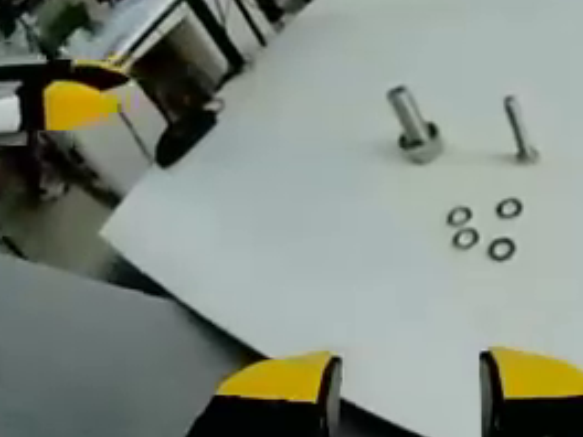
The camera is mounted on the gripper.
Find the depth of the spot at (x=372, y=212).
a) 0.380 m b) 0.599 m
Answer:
a) 0.380 m
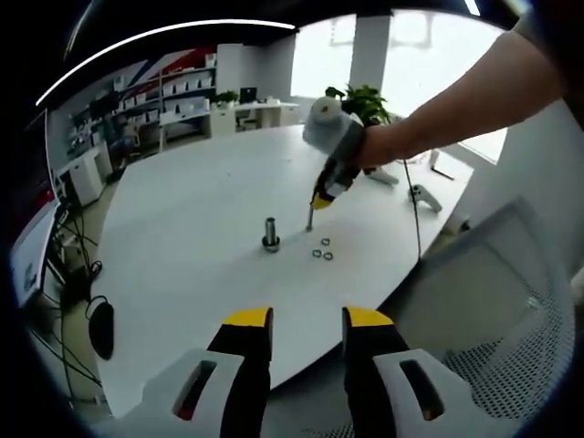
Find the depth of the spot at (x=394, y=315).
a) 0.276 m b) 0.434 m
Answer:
a) 0.276 m
